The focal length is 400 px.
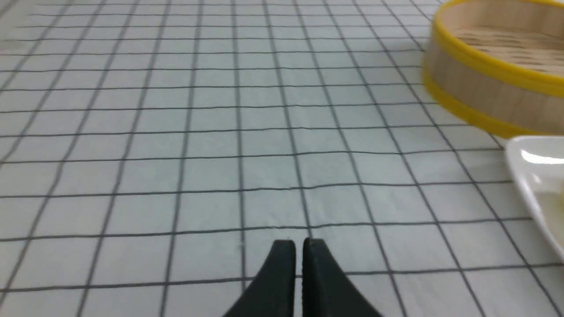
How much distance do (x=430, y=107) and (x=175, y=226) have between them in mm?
296

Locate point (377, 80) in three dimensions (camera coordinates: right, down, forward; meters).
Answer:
(0.112, -0.099, 0.474)

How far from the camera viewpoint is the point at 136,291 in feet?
0.836

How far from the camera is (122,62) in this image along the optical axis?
489 millimetres

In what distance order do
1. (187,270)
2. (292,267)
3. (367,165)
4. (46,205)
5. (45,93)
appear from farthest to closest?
(45,93) → (367,165) → (46,205) → (187,270) → (292,267)

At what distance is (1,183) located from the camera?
325 millimetres

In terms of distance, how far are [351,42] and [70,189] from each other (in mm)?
400

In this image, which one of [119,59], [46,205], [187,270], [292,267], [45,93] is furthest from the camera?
[119,59]

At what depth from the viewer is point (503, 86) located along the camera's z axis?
36.7 centimetres

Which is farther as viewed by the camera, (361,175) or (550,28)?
(550,28)

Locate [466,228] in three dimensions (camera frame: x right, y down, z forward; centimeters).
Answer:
(13.9, 5.0, 30.4)

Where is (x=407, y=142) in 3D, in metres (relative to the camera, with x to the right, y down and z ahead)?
(0.119, -0.020, 0.384)

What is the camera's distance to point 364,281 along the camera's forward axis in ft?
0.871

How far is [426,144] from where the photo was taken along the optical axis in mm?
383

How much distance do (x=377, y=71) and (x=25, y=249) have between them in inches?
15.94

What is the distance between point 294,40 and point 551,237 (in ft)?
1.305

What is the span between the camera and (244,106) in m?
0.424

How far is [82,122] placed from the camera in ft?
1.287

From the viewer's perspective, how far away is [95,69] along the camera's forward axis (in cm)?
47.3

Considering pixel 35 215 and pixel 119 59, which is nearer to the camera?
pixel 35 215

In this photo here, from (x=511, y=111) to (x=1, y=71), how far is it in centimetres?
55.2

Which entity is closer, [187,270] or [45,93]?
[187,270]

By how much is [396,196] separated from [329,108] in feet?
0.453
